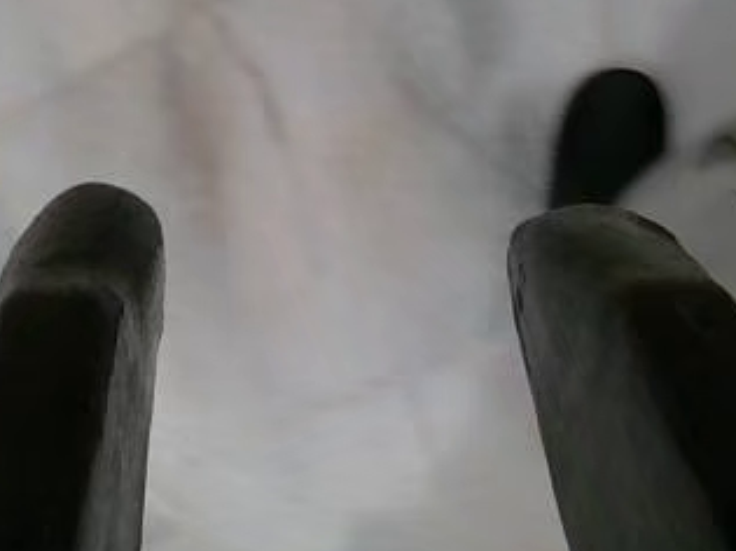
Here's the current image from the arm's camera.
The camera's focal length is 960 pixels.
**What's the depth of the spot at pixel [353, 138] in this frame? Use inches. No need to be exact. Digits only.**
25

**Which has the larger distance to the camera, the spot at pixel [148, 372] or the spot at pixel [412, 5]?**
spot at pixel [412, 5]

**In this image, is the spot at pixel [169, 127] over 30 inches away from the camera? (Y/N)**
N

